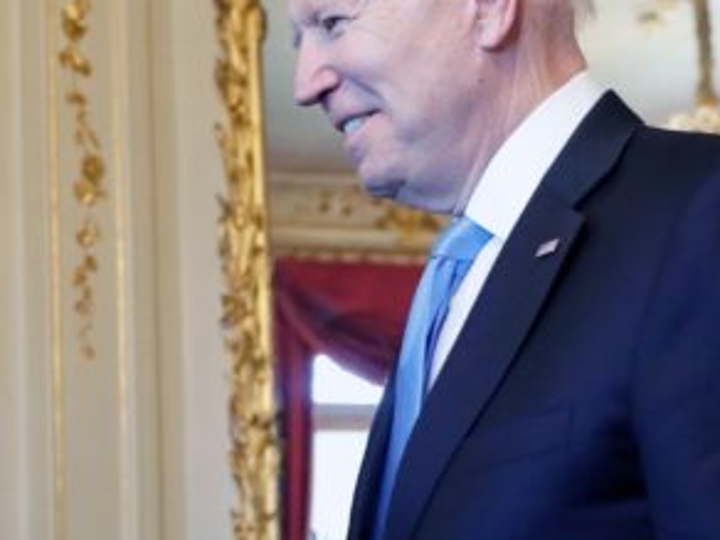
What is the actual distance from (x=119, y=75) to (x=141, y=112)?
90mm

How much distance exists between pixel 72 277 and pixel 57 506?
0.46 meters

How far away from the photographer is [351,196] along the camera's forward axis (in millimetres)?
4075

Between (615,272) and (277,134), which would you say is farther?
(277,134)

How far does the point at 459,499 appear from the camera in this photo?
5.22 feet

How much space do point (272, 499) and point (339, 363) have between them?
0.30 m

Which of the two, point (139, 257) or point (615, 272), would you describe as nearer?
point (615, 272)

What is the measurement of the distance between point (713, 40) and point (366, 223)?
2.47ft

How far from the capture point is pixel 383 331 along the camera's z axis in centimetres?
402

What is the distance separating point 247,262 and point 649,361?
2.63 meters

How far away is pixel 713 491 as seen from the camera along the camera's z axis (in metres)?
1.45

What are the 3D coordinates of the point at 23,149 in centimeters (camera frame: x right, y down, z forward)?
(-67, -24, 400)

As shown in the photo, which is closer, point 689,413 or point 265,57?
point 689,413

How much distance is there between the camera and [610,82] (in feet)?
12.9

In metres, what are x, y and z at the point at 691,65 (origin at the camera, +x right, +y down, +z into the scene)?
(0.63, -0.39, 3.93)

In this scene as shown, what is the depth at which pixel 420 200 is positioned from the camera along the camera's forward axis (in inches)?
70.6

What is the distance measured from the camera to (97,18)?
4175 millimetres

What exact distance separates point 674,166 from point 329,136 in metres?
2.48

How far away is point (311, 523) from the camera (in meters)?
4.00

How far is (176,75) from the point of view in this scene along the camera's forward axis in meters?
4.27

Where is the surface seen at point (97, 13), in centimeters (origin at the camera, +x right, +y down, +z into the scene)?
(-54, -53, 418)
